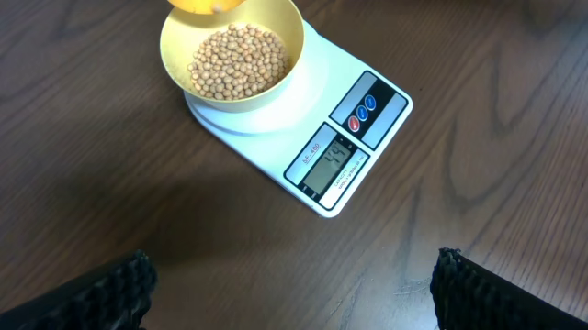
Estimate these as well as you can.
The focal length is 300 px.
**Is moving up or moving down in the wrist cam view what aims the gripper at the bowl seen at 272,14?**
Nudge it up.

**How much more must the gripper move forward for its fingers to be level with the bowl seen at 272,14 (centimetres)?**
That'd be 23.7 cm.

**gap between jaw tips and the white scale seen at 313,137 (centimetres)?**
I estimate 19.7 cm.

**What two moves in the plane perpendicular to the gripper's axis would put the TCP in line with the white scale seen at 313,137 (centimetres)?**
Shift 1.7 cm right and 2.9 cm down.

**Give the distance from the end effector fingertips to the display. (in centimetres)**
About 19.5 cm straight-line.

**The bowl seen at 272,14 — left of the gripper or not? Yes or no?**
yes

